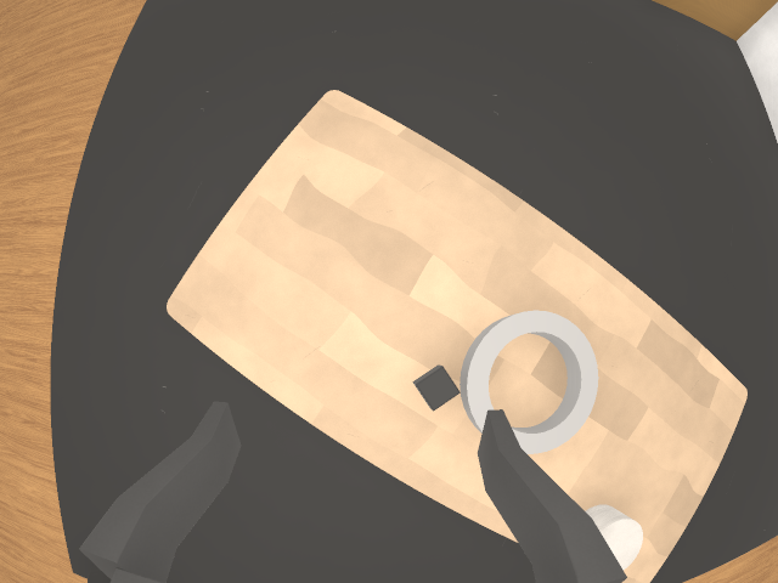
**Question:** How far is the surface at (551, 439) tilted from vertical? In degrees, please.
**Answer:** 90 degrees

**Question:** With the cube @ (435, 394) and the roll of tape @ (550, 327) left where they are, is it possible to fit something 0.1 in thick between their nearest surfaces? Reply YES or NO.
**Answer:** YES

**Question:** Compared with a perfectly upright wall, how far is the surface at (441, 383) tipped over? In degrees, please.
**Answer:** 90 degrees

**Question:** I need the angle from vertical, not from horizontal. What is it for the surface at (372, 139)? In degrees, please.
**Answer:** 90 degrees

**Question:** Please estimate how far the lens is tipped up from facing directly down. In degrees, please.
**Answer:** 9 degrees

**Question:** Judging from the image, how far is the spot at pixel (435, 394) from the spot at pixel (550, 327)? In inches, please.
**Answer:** 3.9 in

